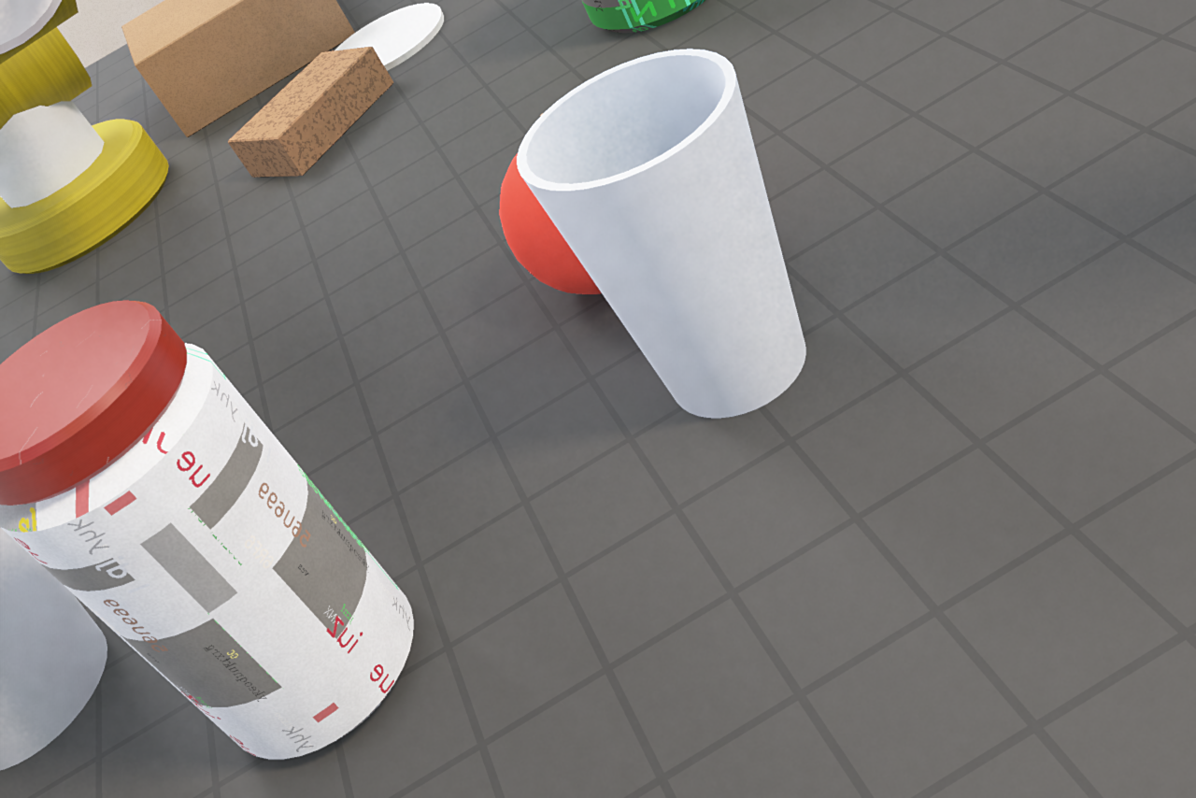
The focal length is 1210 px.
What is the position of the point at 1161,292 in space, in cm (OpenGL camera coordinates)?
(16.6, 3.1, -35.8)

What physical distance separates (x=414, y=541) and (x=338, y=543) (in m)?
0.069

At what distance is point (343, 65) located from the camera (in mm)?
708

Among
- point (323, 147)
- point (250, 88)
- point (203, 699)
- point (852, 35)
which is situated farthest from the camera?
point (250, 88)

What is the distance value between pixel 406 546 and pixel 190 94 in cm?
50.1

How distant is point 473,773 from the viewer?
0.334 metres

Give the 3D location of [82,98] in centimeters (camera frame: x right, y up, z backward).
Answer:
(-41.9, 24.4, -98.7)

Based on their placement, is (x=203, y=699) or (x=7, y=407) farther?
(x=203, y=699)

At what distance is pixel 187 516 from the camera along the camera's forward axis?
0.994 ft

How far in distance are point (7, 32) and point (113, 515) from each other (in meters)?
0.199

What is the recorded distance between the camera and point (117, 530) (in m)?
0.296

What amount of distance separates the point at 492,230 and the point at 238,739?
0.878 feet

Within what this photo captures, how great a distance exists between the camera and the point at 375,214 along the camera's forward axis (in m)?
0.611

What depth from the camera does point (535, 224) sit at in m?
0.439

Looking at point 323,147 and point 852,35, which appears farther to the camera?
point 323,147

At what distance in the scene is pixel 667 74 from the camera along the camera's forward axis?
1.220 feet

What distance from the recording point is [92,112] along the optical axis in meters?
0.946

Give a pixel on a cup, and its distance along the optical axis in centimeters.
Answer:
(674, 224), 33.8 centimeters

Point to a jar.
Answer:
(194,532)
